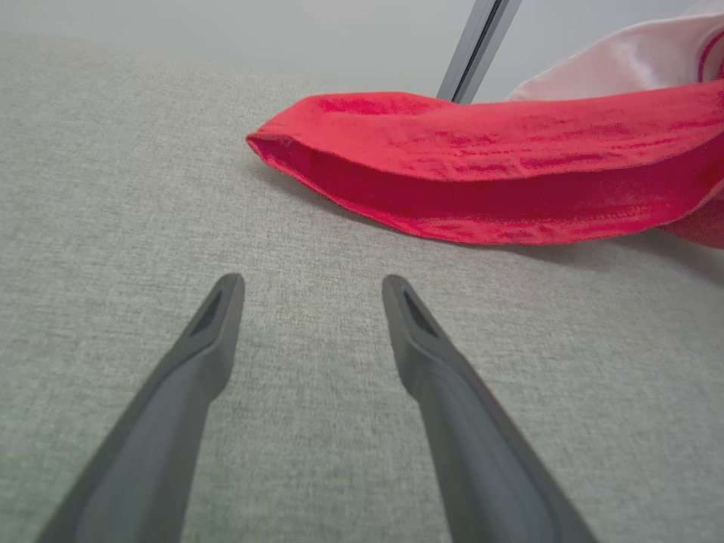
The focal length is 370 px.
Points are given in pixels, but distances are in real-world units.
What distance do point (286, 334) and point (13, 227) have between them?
11.3cm

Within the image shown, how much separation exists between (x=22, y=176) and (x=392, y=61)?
580 mm

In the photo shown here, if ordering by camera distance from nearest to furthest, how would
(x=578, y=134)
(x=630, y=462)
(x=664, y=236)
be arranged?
(x=630, y=462)
(x=578, y=134)
(x=664, y=236)

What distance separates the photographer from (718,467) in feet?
0.459

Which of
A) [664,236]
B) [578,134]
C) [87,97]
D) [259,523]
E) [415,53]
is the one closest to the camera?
[259,523]

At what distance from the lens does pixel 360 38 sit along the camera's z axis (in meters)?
0.568

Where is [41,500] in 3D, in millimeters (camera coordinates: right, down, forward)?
(-77, 56, 80)

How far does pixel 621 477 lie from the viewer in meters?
0.127

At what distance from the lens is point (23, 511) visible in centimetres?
7.8

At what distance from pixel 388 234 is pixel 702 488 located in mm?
145

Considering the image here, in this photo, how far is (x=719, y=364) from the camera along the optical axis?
17.5 cm

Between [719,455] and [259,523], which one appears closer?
[259,523]

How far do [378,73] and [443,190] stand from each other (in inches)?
20.61

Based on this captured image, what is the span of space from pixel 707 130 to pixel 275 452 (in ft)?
0.684

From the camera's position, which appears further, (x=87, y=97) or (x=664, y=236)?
(x=664, y=236)

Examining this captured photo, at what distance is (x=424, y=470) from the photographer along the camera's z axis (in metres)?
0.111

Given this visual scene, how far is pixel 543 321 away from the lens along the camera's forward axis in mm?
162

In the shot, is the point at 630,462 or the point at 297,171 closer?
the point at 630,462

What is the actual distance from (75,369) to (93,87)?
201mm

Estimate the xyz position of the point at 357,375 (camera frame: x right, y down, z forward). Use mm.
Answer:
(-2, 34, 124)

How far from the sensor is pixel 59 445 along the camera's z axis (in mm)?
88

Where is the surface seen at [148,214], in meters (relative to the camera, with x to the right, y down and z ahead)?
(-0.089, -0.024, 0.146)

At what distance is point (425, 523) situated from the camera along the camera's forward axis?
103mm
